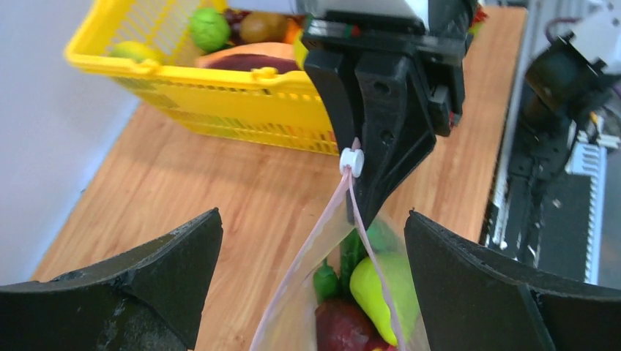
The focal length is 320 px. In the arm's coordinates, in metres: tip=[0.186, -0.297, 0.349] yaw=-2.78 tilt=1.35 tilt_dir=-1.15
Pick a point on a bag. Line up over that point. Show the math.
Bag: at (357, 325)
Spot straight below the gripper: (333, 240)
Gap right in the image: about -0.009 m, after correcting for the viewing angle (in raw pixels, the point is right of the landing spot)
Gap up in the image: about -0.045 m
Image right, in the arm's axes = (cos(yaw), sin(yaw)) = (cos(-2.78), sin(-2.78)) = (-0.935, -0.354)
Image up, in the arm's axes = (-sin(yaw), cos(yaw)) = (0.354, -0.935)
Move = gap right * image right + gap up * image up = -0.009 * (-0.935, -0.354) + (-0.045) * (0.354, -0.935) = (-0.008, 0.045) m
Goal = tip + move = (0.186, -0.297) + (-0.008, 0.045) = (0.178, -0.252) m
Distance to move = sqrt((-0.008)^2 + 0.045^2) = 0.046 m
Lined up before moving (within 0.02 m)? 0.046 >= 0.02, so no
